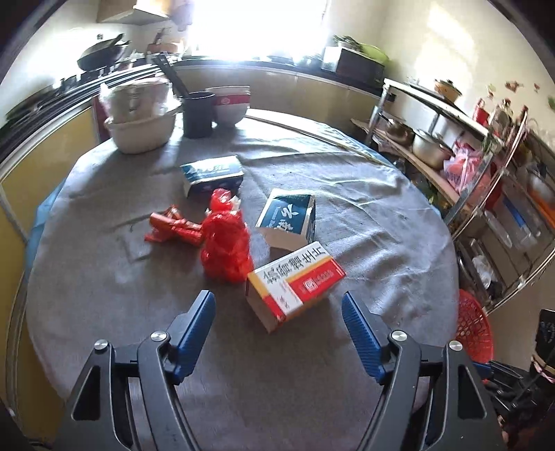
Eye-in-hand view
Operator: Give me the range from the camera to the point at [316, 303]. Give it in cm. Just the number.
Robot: 21.9
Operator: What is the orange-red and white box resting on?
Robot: It is resting on the grey-covered table.
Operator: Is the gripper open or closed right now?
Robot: It's open.
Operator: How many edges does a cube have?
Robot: 12 edges
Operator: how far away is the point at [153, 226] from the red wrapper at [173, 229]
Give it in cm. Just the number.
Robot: 2.8
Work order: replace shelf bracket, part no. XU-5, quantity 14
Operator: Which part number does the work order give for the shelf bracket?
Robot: XU-5
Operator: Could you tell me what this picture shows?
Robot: A black two-fingered gripper is held over a grey-covered table with a few boxes and shiny red items on it, in a room with kitchenware and a metal shelf rack.
